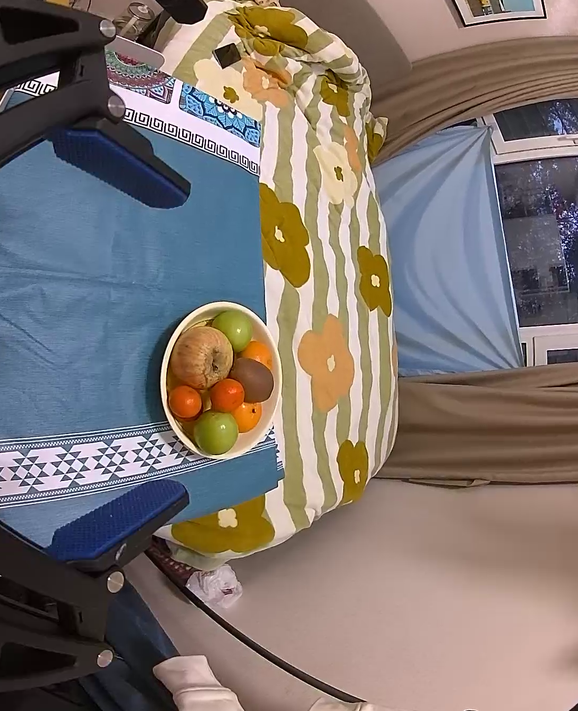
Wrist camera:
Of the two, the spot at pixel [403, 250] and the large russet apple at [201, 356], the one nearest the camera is the large russet apple at [201, 356].
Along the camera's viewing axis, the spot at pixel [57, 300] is 10.3 inches out.
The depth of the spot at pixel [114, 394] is 12.4 inches.
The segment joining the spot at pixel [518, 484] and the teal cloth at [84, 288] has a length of 63.9 inches.
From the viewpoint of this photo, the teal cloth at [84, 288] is 11.3 inches away.
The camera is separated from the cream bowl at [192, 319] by 14.5 inches.
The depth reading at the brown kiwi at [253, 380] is 14.9 inches.
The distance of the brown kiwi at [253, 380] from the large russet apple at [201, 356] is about 2.9 inches.
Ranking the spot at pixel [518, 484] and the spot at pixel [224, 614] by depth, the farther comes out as the spot at pixel [518, 484].
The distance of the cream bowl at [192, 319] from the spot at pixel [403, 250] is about 58.2 inches.
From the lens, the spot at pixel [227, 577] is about 28.8 inches away.
